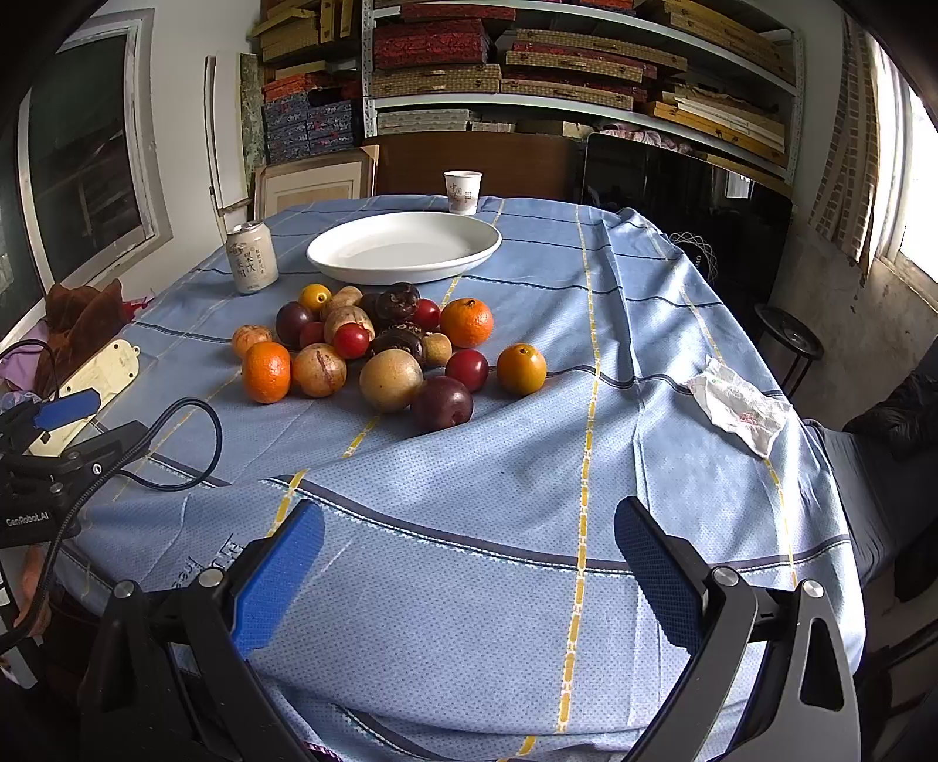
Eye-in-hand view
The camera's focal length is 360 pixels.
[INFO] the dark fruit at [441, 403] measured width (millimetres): 39
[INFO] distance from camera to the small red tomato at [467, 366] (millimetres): 260
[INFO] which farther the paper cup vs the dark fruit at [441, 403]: paper cup
